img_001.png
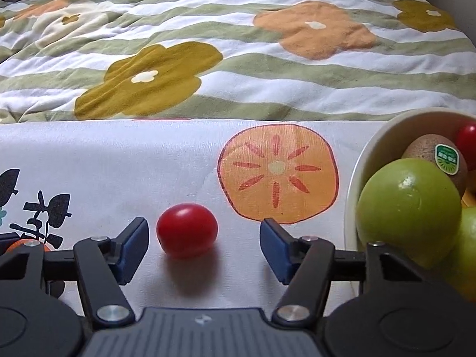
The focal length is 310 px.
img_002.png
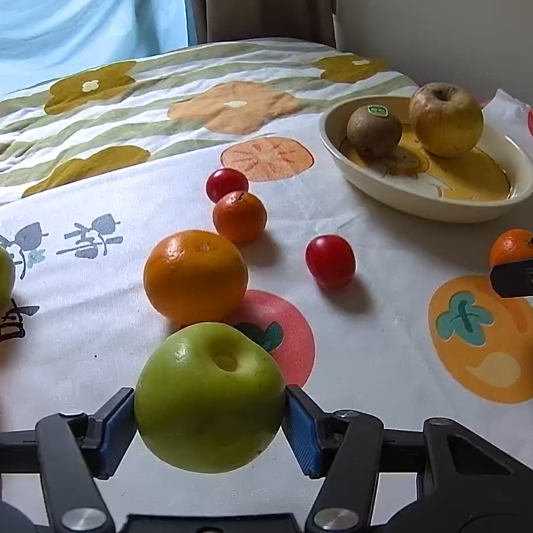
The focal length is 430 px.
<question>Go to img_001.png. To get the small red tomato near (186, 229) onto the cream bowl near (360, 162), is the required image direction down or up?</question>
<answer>Up.</answer>
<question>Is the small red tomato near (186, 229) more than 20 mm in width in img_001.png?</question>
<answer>Yes.</answer>
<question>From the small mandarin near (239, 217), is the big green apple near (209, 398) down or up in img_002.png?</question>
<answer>Down.</answer>
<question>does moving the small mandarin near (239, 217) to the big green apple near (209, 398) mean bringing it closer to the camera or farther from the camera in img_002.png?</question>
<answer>Closer.</answer>
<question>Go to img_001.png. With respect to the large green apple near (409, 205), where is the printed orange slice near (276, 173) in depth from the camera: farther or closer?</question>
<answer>Farther.</answer>
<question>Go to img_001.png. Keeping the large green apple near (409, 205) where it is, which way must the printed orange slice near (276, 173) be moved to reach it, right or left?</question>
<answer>Right.</answer>
